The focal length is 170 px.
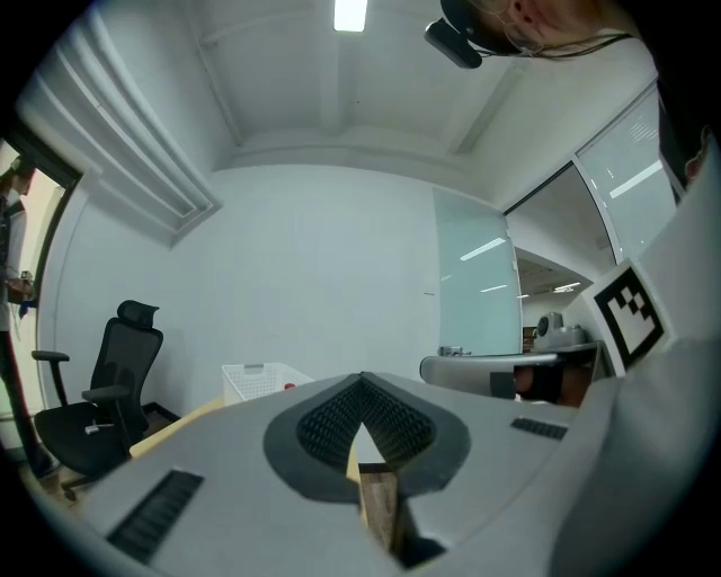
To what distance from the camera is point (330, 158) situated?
161.0cm

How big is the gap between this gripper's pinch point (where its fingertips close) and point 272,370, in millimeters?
695

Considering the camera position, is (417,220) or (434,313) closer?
(434,313)

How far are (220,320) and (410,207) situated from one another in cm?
177.7

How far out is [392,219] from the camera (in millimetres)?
1327

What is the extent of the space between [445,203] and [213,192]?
6.755 ft

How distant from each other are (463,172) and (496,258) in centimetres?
136.7

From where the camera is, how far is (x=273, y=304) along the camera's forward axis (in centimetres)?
110.7

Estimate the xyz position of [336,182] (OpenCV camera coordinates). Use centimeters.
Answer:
(-21.3, -95.1, 135.6)

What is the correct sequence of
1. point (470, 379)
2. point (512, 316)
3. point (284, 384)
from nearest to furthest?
point (470, 379)
point (284, 384)
point (512, 316)

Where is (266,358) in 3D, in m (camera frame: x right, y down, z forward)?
(-0.641, 0.477, 1.030)

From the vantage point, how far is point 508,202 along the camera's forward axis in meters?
1.296

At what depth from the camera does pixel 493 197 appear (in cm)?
157.6

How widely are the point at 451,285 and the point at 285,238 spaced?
4.369 feet

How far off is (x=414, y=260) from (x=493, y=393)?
1.275 metres

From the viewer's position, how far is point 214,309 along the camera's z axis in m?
1.050

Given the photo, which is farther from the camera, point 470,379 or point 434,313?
point 434,313

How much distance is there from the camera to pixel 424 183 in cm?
145.3

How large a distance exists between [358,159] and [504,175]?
1.715 meters

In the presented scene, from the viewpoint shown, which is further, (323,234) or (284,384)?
(323,234)

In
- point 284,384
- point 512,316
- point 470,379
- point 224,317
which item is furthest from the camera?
point 512,316

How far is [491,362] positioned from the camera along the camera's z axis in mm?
82

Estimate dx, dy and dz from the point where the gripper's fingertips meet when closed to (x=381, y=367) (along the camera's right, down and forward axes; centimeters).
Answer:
(13.5, 48.5, 98.6)

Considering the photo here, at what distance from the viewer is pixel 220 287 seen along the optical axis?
1085 mm

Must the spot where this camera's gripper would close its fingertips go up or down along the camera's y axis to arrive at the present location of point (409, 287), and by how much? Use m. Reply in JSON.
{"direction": "up", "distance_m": 0.063}

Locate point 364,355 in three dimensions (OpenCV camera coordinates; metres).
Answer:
(0.027, 0.448, 1.103)

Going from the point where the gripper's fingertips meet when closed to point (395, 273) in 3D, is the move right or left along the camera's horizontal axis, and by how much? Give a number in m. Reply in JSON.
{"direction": "right", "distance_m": 0.255}
